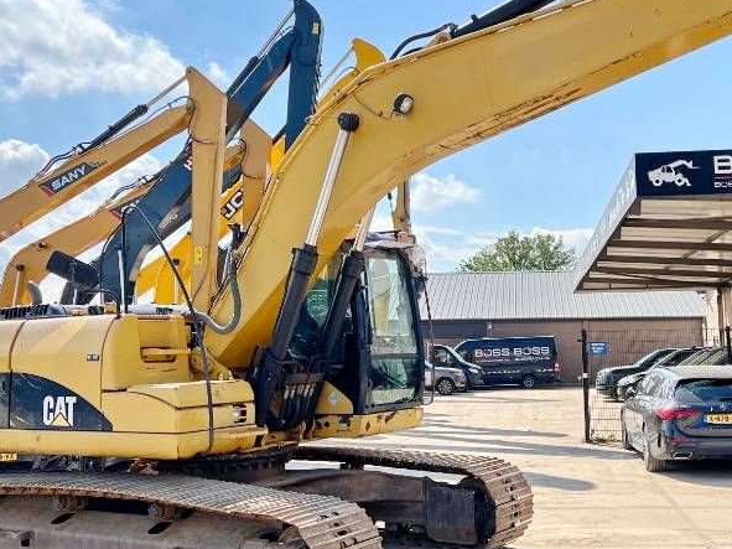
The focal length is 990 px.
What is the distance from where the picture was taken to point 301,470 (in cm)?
899

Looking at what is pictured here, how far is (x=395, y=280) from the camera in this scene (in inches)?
333

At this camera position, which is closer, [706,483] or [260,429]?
[260,429]

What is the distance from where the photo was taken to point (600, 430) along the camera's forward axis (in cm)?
1963

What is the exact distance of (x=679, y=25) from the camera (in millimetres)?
5705

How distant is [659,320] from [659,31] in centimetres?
3955

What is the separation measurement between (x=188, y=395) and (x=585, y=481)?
23.6 feet

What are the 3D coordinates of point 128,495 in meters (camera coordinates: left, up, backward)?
(1.59, -1.48, -6.90)

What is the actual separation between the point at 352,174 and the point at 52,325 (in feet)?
8.97

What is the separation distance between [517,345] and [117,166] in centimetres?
2781

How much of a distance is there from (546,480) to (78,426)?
23.5 ft

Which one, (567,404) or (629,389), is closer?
(629,389)

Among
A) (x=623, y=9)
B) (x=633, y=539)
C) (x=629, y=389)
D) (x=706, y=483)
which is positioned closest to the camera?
(x=623, y=9)

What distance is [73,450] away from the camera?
752cm

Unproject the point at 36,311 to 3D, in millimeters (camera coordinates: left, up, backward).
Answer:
(2750, -307, -8645)

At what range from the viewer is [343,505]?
6.74 metres

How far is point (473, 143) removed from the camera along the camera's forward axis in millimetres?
6667

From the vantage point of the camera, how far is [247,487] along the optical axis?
704cm

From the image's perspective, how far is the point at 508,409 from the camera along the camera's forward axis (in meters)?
26.7

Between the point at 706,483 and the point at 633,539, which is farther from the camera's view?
the point at 706,483

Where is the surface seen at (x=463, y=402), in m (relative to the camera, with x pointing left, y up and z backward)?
(-3.05, -3.97, -30.93)

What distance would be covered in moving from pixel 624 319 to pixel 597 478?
31292 mm

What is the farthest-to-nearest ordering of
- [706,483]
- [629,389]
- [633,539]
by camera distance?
[629,389], [706,483], [633,539]
